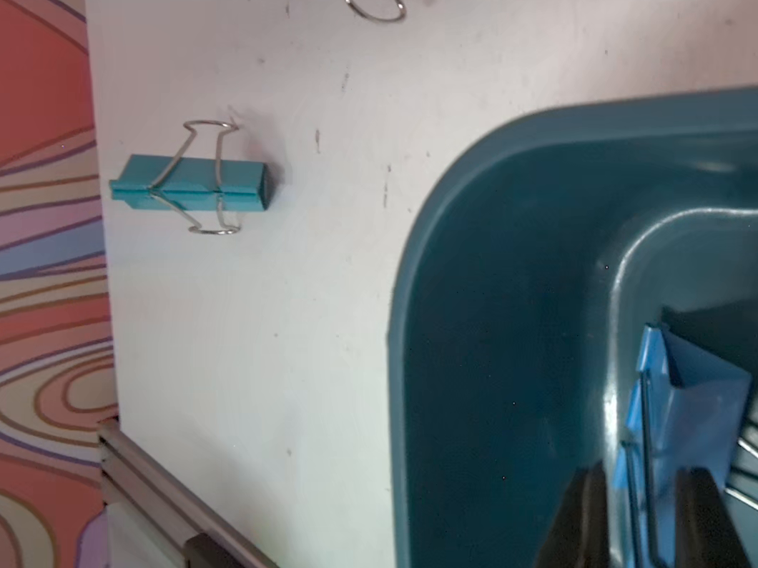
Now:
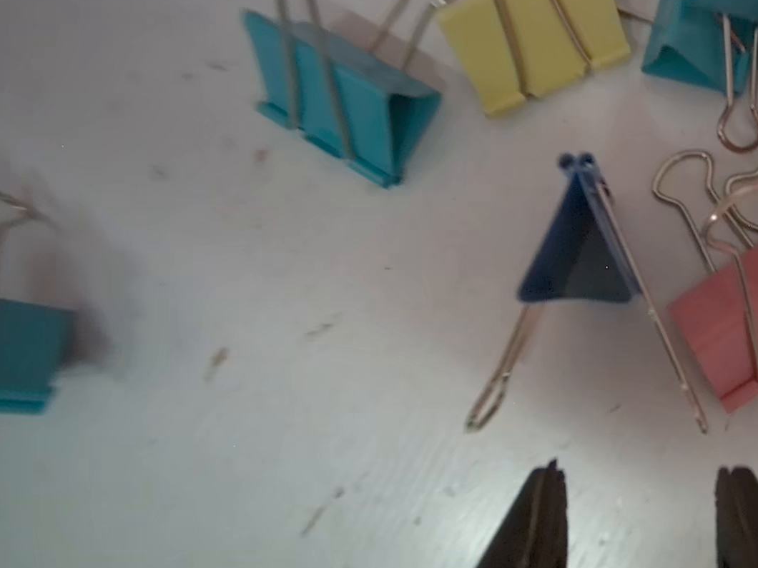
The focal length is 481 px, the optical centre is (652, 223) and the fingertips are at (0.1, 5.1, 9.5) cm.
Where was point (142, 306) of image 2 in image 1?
[284, 136]
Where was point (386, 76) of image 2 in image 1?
out of view
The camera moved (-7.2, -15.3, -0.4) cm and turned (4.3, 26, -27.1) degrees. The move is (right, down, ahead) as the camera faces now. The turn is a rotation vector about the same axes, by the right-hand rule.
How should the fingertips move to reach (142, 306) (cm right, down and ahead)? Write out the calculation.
Same point in image 1: (284, 136)
Lens distortion: small
Corrected for the turn = (284, 136) rotated by (-4.3, -26, 27.1) degrees = (-100, -199)
Parallax in y = -199 − 306 = -505 px
Pixels from centre = -199 − 223 = -422 px
Depth = (focal length × move down − pixels from centre × move ahead) ÷ parallax = (481 × (-15.3) − (-422) × (-0.4)) ÷ (-505) = (-7359.3 − 168.8) ÷ (-505) = -7528.1 ÷ (-505) = 14.9 cm
Right of the camera ≈ -15.8 cm
Down from the camera ≈ 2.4 cm
From the fingertips = (right, down, depth) − fingertips = (-15.8, 2.4, 14.9) − (0.1, 5.1, 9.5) = (-15.9, -2.7, 5.4) cm
Is that point where the fingertips would close? no
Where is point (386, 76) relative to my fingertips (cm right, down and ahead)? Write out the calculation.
Same point in image 1: out of view, so can't triangulate
Depth ≈ 14.6 cm
Right of the camera ≈ -8.1 cm
Down from the camera ≈ -4.2 cm
From the fingertips = (right, down, depth) − fingertips = (-8.1, -4.2, 14.6) − (0.1, 5.1, 9.5) = (-8.2, -9.3, 5.1) cm
Is that point where the fingertips would close? no
